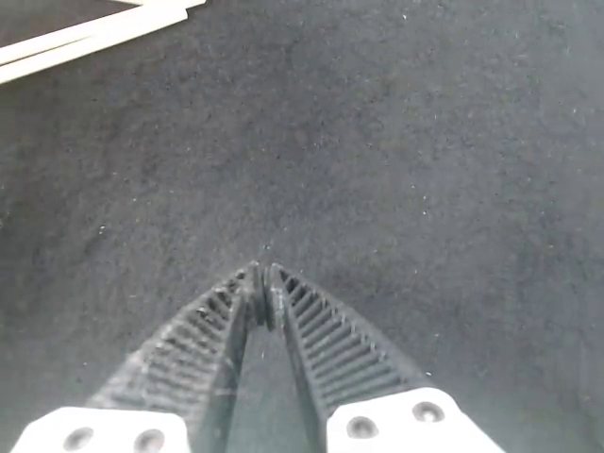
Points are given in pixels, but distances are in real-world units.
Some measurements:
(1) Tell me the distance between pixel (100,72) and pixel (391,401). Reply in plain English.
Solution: Estimated: 18 centimetres.
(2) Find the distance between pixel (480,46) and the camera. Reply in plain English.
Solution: I'd say 20 centimetres.
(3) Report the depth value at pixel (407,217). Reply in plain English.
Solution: That's 18 centimetres.
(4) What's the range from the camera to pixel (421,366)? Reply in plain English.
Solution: Estimated at 16 centimetres.
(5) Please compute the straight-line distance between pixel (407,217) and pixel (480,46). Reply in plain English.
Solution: Looks like 10 centimetres.
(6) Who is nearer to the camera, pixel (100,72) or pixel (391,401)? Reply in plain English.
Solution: Pixel (391,401) sits closer.
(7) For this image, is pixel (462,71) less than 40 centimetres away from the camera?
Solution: yes
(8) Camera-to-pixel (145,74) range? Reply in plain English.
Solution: About 19 centimetres from the camera.
